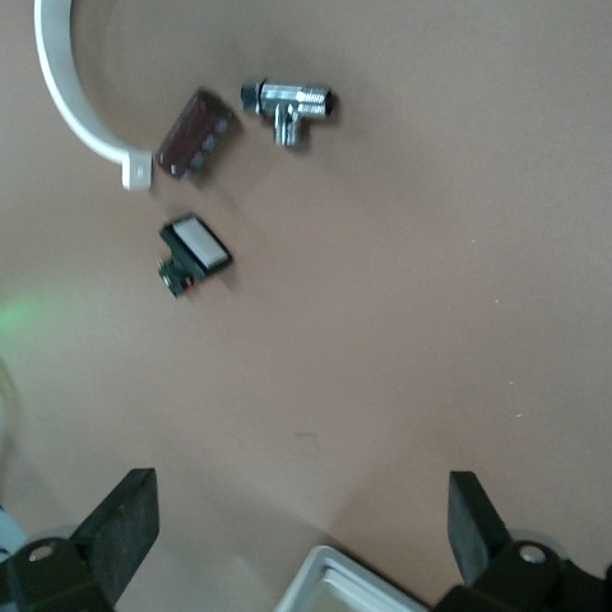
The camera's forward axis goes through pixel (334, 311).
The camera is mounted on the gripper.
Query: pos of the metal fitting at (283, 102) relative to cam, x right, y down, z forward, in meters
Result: (-0.032, -0.132, 0.312)
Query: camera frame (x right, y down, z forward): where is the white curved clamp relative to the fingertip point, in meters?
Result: (-0.200, -0.265, 0.204)
